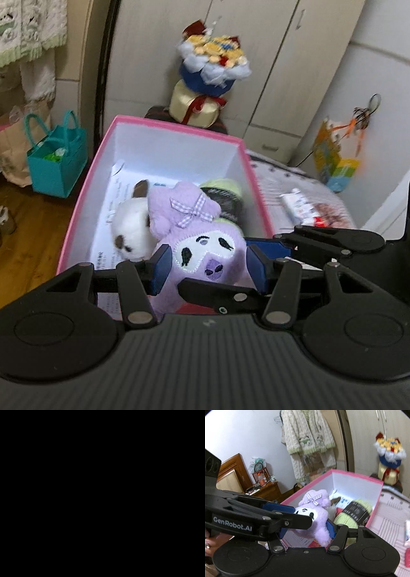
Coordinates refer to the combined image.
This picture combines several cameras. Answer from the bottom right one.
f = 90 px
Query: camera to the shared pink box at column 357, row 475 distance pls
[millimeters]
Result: ~280 millimeters
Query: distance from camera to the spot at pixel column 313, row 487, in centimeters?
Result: ~32 centimeters
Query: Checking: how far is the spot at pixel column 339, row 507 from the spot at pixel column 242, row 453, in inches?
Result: ~57 inches
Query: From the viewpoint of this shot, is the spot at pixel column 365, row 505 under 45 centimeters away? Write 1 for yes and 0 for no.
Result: 1
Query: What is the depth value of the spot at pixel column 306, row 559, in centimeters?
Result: ~5 centimeters
